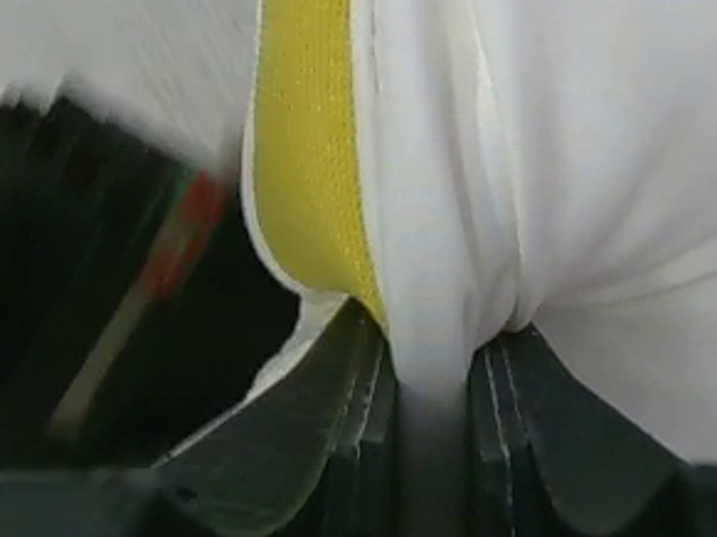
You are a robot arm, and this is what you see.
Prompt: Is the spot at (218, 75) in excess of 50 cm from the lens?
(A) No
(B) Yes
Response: (A)

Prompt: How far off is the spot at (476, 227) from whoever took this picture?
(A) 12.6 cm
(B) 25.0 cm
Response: (A)

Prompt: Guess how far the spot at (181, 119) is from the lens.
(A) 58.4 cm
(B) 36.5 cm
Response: (B)

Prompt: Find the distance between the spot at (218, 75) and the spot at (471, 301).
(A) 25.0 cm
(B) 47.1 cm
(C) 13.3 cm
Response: (A)

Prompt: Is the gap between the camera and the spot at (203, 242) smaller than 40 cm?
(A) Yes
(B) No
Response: (A)

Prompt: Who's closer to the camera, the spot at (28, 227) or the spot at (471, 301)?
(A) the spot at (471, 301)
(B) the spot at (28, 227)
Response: (A)

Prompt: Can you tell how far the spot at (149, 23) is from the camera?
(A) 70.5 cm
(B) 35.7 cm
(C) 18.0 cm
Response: (B)

